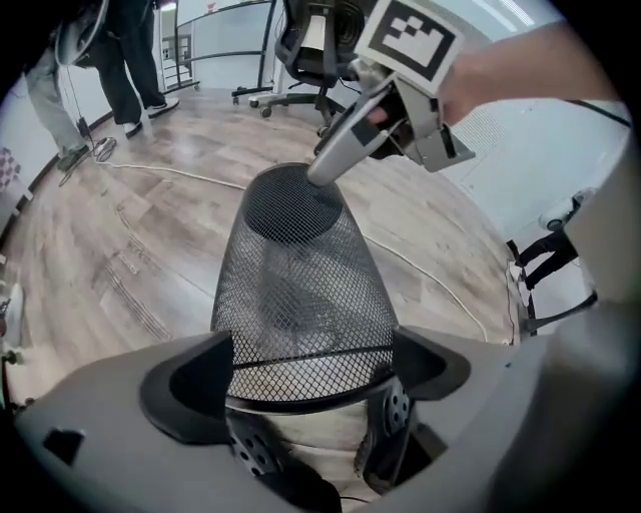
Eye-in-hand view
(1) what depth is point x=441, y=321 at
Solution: It's roughly 14.7 in from the lens.
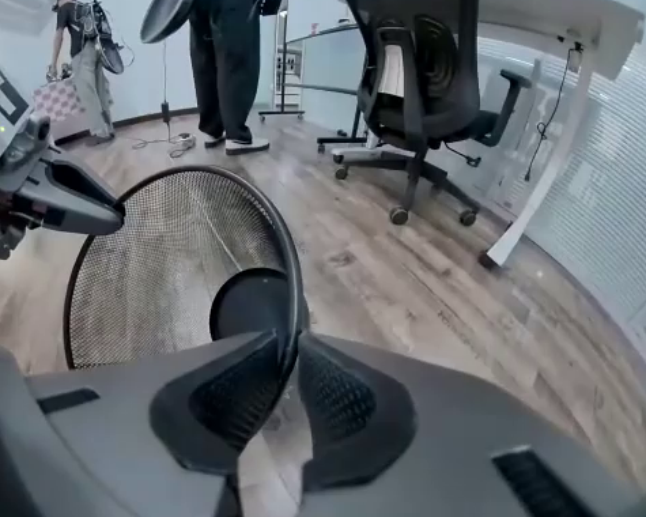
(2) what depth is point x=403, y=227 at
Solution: It's roughly 29.5 in from the lens.
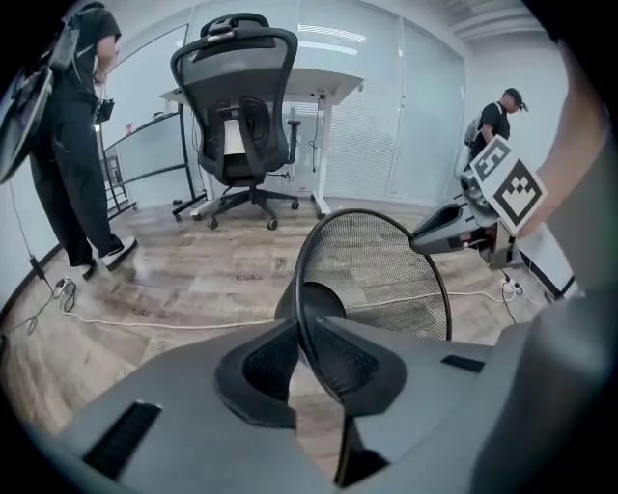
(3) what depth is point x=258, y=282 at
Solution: It's roughly 19.8 in from the lens.
